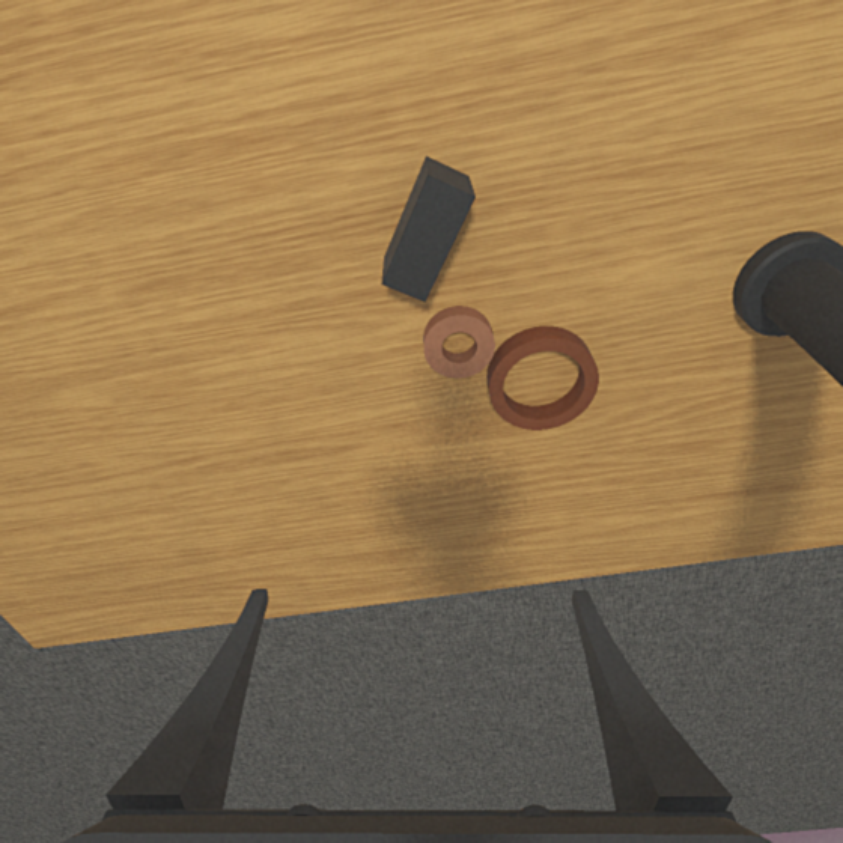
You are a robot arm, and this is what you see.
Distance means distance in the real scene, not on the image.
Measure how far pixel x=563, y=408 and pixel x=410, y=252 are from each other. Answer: 9.0 in
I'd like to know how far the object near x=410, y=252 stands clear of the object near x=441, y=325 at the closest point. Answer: 1.5 in
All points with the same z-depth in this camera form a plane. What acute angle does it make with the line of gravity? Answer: 54°
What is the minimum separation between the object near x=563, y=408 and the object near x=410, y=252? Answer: 3.9 in
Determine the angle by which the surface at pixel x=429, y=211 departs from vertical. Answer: 90°
